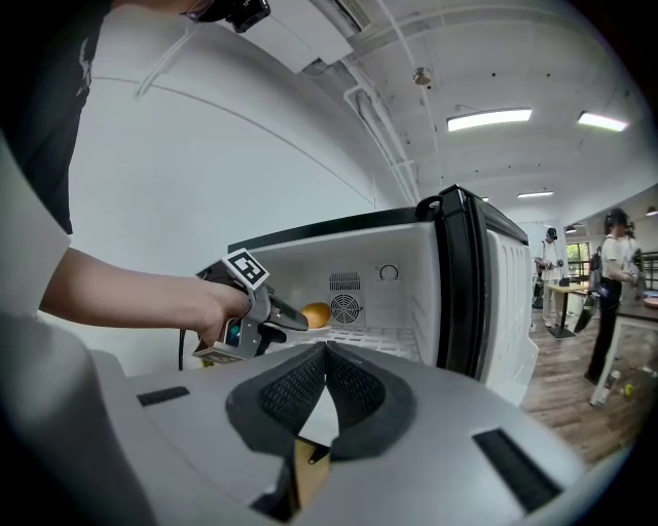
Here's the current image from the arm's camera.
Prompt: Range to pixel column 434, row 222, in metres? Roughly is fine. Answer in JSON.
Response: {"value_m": 0.16}

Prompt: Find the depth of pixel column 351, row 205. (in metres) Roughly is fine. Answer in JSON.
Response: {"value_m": 1.54}

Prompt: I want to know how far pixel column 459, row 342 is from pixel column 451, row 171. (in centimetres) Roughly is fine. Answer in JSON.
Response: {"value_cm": 434}

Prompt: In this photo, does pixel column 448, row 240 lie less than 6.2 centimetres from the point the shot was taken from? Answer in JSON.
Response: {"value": false}

